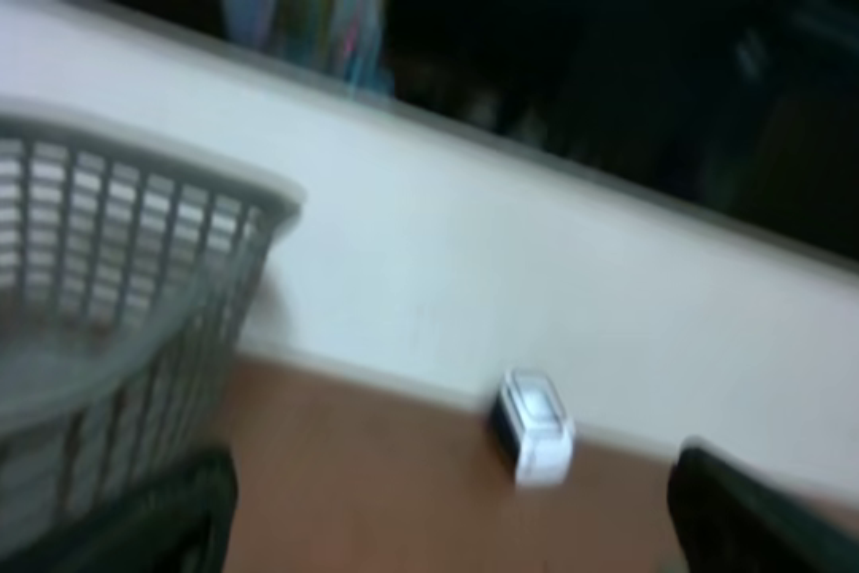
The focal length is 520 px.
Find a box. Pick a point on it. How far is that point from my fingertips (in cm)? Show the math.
Where the fingertips would meet: at (443, 469), depth ≈ 9.5 cm
Box: at (532, 424), depth ≈ 69.4 cm
Ahead = object depth − fingertip depth = 69.4 − 9.5 = 59.9 cm
Right of the fingertips ≈ 11.3 cm
Down from the fingertips ≈ 15.1 cm
Distance = √(ahead² + right² + down²) = √(59.9² + 11.3² + 15.1²) = 62.8 cm
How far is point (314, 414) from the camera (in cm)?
67.7
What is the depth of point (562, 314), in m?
0.765
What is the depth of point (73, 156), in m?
0.512
